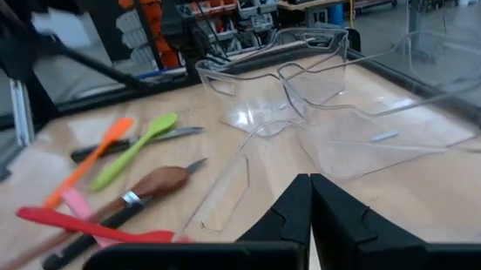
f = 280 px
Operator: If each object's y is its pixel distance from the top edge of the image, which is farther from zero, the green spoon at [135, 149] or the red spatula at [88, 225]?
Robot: the red spatula
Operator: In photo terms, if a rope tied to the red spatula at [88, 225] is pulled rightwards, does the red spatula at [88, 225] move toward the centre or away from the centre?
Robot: toward the centre
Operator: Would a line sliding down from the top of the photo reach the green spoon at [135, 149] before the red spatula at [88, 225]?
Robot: yes
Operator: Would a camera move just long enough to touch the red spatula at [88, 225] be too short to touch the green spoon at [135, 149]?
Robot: yes
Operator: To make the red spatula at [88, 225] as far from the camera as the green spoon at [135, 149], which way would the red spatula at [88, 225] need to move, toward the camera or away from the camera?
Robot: away from the camera
